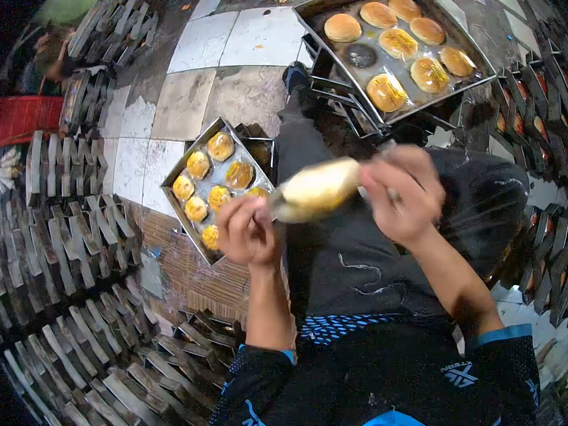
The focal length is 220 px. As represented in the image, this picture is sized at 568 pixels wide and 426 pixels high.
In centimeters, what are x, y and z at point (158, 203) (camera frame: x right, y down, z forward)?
(-73.9, -5.6, 113.2)

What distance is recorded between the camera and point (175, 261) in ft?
3.84

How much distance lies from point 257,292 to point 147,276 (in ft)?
4.59

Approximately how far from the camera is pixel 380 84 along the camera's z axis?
0.39 meters

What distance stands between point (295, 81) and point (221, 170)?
436 mm

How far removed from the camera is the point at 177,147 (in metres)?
1.03

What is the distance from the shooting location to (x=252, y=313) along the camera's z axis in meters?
0.34

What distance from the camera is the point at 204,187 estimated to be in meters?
0.84

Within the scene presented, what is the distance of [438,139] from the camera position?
2.393 feet

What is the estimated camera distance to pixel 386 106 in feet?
1.33

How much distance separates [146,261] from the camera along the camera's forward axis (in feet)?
4.14

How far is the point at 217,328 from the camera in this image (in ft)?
3.56

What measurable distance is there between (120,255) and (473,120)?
200.0 cm

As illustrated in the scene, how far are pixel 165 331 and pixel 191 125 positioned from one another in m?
1.51

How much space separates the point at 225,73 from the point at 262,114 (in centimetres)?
32.2

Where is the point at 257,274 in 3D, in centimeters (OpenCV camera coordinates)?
(-4.2, 9.3, 32.2)

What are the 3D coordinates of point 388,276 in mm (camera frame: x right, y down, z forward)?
(178, 110, 331)
